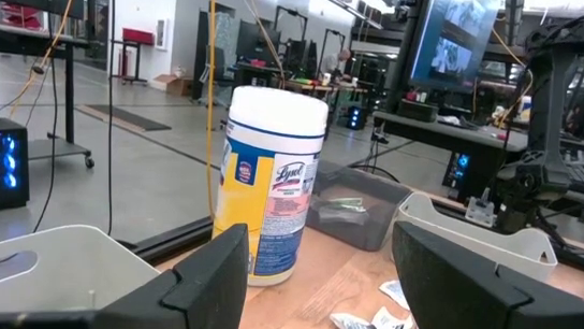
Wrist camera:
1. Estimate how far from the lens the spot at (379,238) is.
around 0.51m
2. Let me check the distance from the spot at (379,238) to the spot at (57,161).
around 2.89m
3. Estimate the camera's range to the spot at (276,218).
around 0.37m
